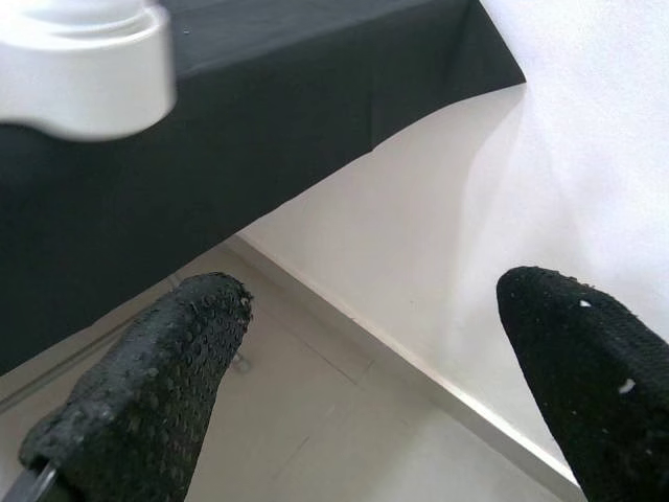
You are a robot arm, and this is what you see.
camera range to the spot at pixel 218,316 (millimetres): 82
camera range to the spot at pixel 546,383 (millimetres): 80
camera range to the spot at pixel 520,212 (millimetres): 579
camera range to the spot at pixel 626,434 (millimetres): 61
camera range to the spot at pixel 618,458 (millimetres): 63
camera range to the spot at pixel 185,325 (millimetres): 71
